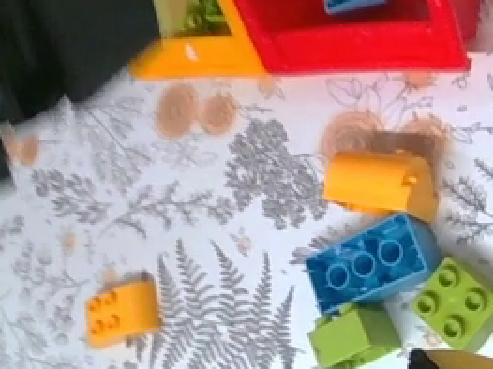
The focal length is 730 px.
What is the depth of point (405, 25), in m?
0.36
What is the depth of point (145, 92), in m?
0.55
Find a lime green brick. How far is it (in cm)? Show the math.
Position in the image: (456, 302)
Endpoints: (439, 335), (481, 280)
Span in pixels = sqrt((481 - 439)**2 + (335 - 280)**2) = 69 px
True span ~ 3.2 cm
Depth = focal length * true span / span in pixels = 730 * 3.2 / 69 = 33.9 cm
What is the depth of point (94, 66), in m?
0.22
